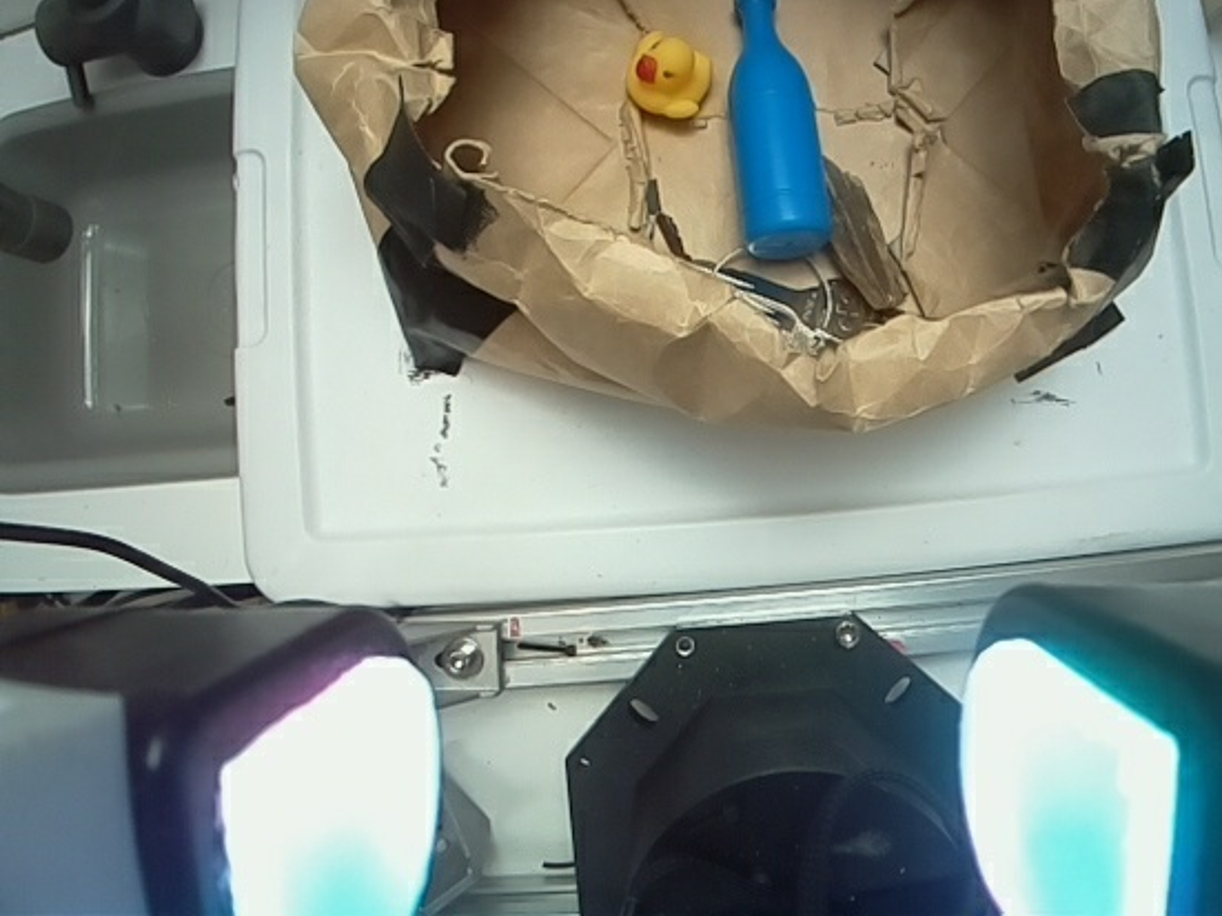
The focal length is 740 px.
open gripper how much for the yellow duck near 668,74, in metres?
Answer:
0.035 metres
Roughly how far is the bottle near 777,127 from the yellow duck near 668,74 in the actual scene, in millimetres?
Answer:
53 millimetres
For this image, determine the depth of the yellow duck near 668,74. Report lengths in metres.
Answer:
0.304 metres
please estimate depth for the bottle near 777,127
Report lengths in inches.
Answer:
11.5 inches
